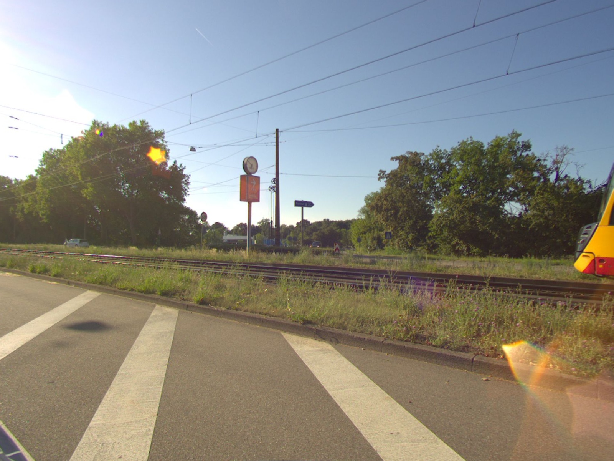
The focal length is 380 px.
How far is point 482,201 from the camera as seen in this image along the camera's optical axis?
112ft

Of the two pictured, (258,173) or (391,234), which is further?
(391,234)

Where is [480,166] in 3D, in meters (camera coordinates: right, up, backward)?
(15.86, 5.74, -36.09)

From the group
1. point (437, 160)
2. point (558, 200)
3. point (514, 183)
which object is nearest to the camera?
point (558, 200)

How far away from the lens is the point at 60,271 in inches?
464

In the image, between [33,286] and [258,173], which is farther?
[258,173]

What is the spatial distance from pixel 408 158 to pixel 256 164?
88.5 ft

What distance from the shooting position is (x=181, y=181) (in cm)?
5549

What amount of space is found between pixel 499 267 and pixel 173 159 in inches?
2023

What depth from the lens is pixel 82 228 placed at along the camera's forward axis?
233 ft

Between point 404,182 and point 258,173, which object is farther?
point 404,182

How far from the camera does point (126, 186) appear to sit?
2526 inches

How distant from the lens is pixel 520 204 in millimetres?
33780

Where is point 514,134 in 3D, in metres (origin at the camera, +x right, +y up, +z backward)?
(19.33, 8.71, -36.83)

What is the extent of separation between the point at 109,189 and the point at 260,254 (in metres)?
43.5

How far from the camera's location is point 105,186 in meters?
50.9

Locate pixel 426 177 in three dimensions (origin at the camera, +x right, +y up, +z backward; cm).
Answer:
(1228, 533, -4037)

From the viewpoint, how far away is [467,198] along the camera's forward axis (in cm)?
3479

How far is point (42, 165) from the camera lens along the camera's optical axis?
69687 millimetres

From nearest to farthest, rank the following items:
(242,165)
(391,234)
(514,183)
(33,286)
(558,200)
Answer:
(33,286)
(242,165)
(558,200)
(514,183)
(391,234)

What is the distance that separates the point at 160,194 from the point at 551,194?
58.1 meters

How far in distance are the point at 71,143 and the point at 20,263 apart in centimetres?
5767

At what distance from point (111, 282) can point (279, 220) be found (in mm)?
27796
